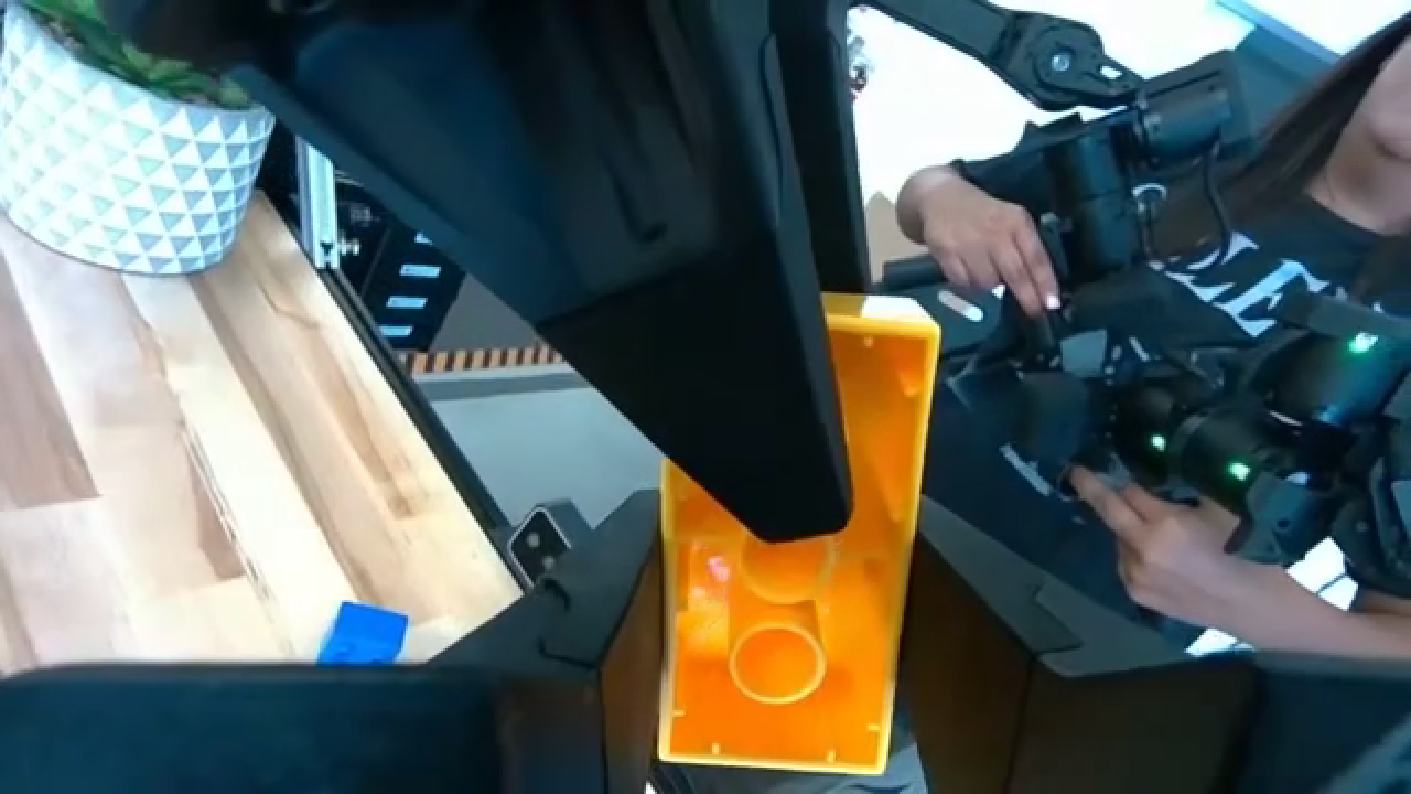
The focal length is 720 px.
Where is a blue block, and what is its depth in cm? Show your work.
Location: (364, 640)
Opposite edges: (332, 631), (400, 648)
Apparent size = sqrt((400 - 332)^2 + (648 - 631)^2) = 70 px
Physical size ≈ 3.1 cm
Distance from the camera = focal length * physical size / apparent size = 720 * 3.1 / 70 = 31.9 cm
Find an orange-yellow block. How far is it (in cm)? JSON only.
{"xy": [781, 609], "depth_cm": 9.5}
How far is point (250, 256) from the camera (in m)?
0.52
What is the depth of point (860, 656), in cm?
9.7
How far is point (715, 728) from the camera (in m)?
0.10
